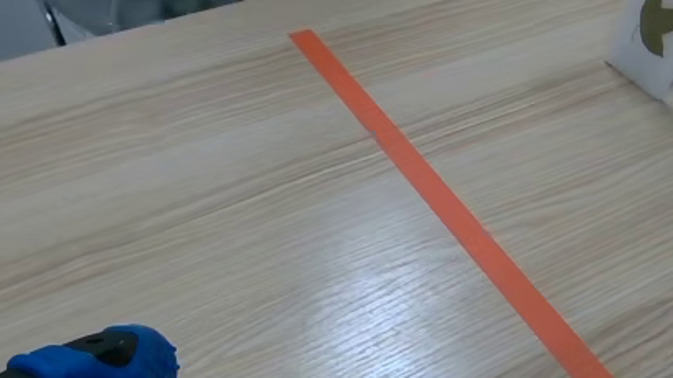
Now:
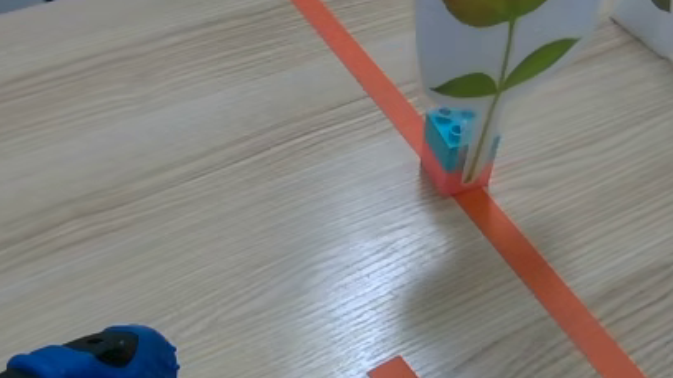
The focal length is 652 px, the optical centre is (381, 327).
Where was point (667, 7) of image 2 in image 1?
[660, 52]
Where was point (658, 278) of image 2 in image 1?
[656, 314]
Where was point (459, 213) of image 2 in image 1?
[460, 251]
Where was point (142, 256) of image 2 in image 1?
[150, 292]
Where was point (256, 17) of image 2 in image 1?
[263, 60]
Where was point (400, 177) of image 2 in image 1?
[402, 215]
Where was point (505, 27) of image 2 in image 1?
moved
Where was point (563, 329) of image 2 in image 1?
[562, 365]
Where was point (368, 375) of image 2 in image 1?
out of view
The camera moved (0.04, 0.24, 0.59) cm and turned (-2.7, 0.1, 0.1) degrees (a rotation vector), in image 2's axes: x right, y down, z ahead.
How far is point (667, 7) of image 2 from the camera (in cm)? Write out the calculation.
In image 1: (660, 52)
Lens distortion: small
With the camera's turn undone = (660, 52) rotated by (2.7, -0.1, -0.1) degrees = (664, 15)
Disparity in y = 15 - 7 = 8 px, too small to triangulate
Depth by eye ≈ 43.5 cm
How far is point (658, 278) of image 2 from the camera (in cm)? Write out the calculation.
In image 1: (656, 314)
Lens distortion: small
With the camera's turn undone = (656, 314) rotated by (2.7, -0.1, -0.1) degrees = (655, 283)
Disparity in y = 283 - 278 = 5 px, too small to triangulate
Depth by eye ≈ 34.2 cm
